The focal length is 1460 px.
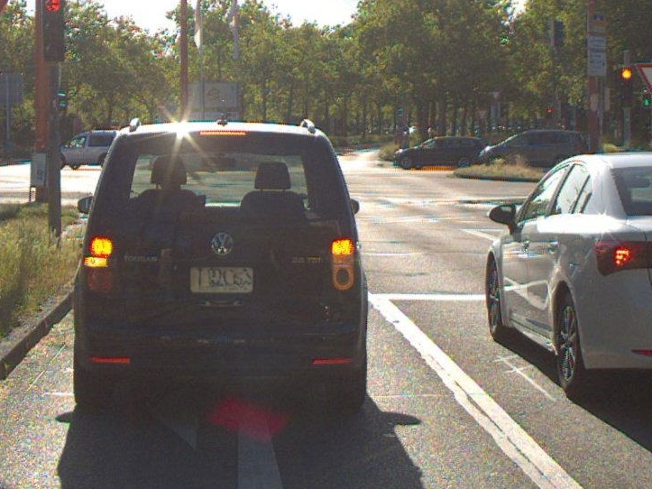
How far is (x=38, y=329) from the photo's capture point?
10.9 meters

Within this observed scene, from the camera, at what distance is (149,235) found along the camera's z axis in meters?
7.95

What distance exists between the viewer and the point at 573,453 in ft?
24.6

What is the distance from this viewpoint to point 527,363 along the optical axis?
10.5 meters

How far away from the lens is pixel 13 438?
7.54m

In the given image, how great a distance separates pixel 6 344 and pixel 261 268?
2811mm

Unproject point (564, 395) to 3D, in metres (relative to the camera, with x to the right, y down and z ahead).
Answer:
(1.46, 0.88, 9.11)

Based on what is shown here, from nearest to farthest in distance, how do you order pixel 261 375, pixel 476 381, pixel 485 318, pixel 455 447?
pixel 455 447 → pixel 261 375 → pixel 476 381 → pixel 485 318

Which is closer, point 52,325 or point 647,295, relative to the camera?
point 647,295

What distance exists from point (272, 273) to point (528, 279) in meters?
3.13

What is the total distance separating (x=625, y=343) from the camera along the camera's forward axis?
27.9 feet

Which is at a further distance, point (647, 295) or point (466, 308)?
point (466, 308)

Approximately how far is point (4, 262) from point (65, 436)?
6302mm

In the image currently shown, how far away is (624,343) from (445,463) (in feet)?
5.74

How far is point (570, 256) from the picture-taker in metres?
9.31

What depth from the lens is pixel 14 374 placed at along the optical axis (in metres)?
9.55

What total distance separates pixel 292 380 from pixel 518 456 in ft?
4.86

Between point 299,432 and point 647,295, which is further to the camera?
point 647,295

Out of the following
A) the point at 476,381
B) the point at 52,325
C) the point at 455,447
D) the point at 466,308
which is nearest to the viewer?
the point at 455,447

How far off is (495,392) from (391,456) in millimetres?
1840

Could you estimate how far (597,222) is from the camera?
894 cm

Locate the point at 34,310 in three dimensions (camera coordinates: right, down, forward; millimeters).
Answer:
(-2342, 512, 11635)

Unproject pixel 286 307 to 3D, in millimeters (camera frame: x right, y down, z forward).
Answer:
(-220, 323, 7985)
